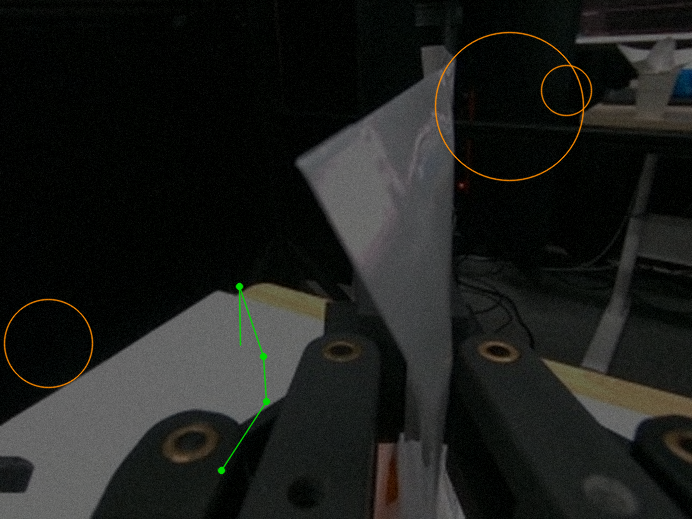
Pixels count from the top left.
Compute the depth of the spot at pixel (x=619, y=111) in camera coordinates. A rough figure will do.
Roughly 1.1 metres.
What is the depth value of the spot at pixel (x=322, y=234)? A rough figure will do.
Roughly 1.6 metres.
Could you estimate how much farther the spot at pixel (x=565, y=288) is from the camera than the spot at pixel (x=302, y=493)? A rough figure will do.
Roughly 1.7 metres.
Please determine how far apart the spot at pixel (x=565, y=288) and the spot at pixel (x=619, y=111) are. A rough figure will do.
Roughly 0.9 metres.
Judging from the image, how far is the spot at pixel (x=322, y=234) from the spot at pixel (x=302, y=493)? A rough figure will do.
Roughly 1.5 metres.
